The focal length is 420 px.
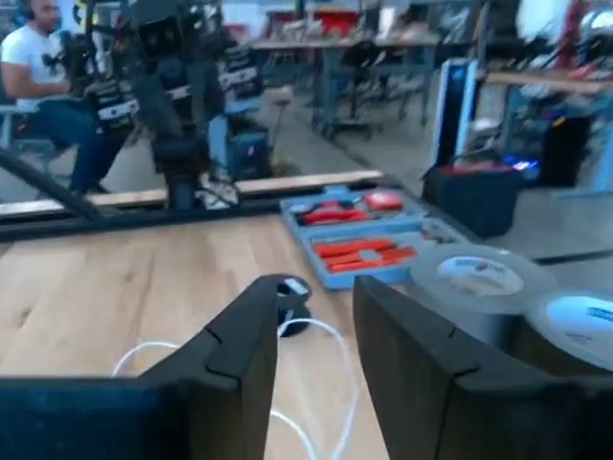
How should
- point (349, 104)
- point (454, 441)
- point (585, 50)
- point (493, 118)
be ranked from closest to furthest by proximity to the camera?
point (454, 441), point (585, 50), point (493, 118), point (349, 104)

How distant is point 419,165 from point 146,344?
351.0 centimetres

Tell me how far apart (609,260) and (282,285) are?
231.2 cm

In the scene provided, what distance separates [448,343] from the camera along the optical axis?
7.1cm

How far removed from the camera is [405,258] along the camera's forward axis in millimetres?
515

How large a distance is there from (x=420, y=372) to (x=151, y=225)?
2.094 feet

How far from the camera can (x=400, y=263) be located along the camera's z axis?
1.635 feet

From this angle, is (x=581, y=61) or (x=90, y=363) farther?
(x=581, y=61)

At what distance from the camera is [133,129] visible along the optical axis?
0.450m

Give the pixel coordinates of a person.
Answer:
(37, 77)

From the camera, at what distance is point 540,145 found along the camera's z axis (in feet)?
10.239

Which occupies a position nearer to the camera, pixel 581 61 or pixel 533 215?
pixel 533 215

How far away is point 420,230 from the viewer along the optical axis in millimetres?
593

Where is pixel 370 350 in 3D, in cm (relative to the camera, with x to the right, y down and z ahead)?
(1.4, 2.7, 9.2)

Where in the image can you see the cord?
[353,381]

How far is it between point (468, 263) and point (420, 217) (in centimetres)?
16.5

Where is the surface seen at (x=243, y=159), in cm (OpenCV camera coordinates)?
(-42.4, -47.3, 270.6)

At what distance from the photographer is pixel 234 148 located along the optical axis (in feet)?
8.663

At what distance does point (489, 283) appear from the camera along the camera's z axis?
1.467ft
